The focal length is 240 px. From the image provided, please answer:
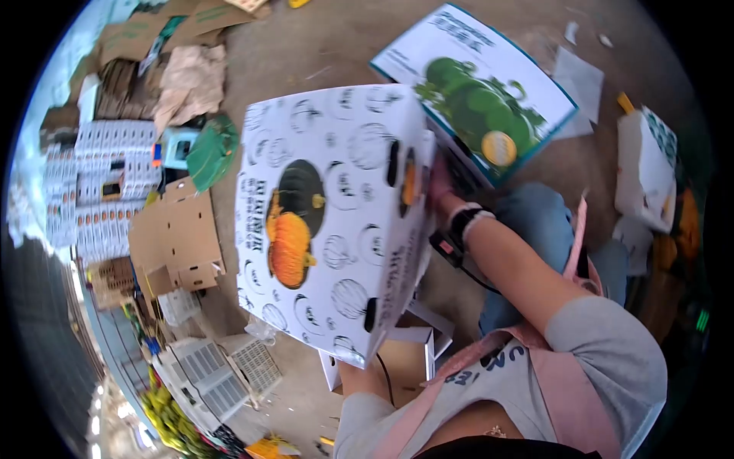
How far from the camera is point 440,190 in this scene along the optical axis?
0.422 metres

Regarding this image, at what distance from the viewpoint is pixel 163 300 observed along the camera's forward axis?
124.6 centimetres

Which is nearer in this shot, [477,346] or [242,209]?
[477,346]

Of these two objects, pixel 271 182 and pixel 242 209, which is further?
pixel 242 209

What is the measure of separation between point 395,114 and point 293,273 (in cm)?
23.0

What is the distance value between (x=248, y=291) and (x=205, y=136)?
43.98 inches

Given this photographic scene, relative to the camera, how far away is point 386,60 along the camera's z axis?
1.212 feet

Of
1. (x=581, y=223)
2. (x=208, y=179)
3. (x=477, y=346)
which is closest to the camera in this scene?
(x=477, y=346)

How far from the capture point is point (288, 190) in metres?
0.284

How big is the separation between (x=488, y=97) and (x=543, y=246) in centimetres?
25.8

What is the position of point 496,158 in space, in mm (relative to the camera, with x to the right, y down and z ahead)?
(220, -122, 325)

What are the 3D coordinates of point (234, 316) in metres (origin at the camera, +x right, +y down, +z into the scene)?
(-0.850, 0.562, 1.326)

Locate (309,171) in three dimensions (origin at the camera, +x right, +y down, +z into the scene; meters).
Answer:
(-0.063, -0.073, 0.269)

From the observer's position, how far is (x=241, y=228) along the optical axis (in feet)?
1.103

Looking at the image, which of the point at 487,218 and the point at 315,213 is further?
the point at 487,218

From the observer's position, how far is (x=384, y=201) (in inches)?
9.31

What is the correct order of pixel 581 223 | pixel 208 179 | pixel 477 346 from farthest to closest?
pixel 208 179, pixel 581 223, pixel 477 346

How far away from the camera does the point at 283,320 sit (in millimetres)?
324

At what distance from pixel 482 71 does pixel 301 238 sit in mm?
410

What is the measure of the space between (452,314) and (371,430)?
62.8cm

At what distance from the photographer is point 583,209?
10.11 inches

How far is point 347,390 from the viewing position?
0.363 meters

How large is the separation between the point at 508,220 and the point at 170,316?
2.105m
